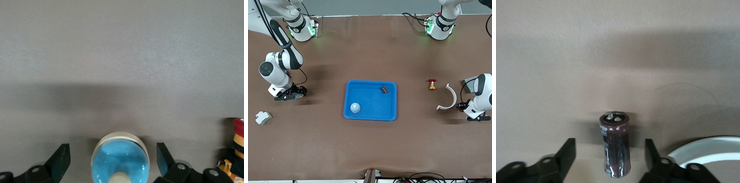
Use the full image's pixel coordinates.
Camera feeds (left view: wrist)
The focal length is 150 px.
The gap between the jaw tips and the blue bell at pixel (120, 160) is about 3.4 cm.
